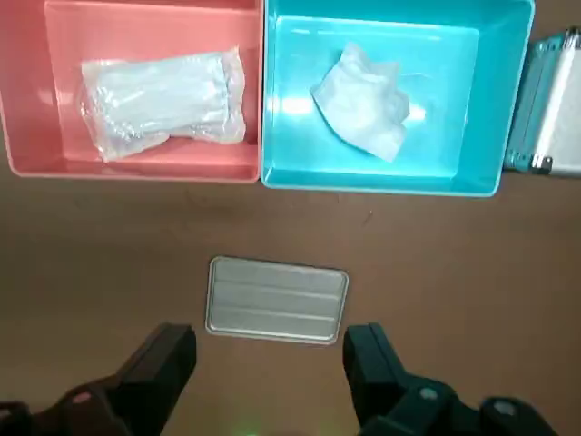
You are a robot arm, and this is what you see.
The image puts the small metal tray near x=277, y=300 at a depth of 24 inches.
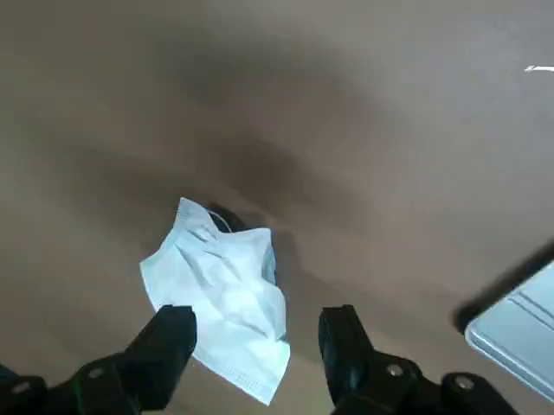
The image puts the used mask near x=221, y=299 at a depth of 12 inches.
